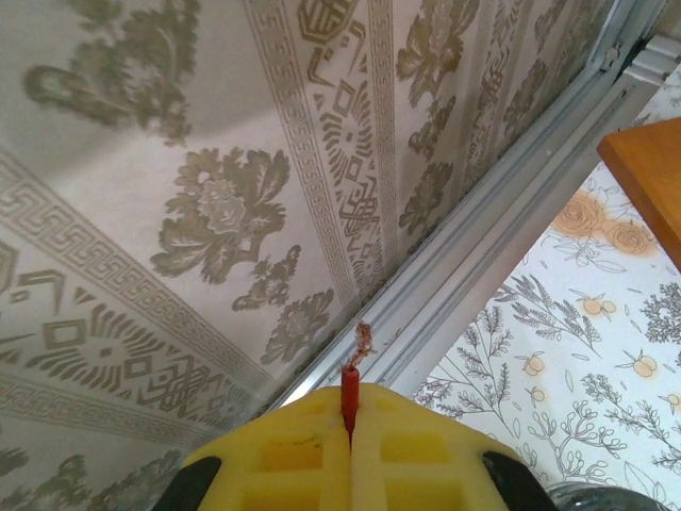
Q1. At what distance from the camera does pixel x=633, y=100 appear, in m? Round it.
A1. 0.39 meters

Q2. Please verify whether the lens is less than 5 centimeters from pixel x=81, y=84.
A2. no

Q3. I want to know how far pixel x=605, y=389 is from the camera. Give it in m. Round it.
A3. 0.26 meters

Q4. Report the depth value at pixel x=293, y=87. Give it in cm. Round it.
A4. 15 centimeters

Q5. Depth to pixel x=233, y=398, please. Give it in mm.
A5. 271 millimeters

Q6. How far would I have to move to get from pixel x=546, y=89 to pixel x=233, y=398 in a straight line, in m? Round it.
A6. 0.39 meters

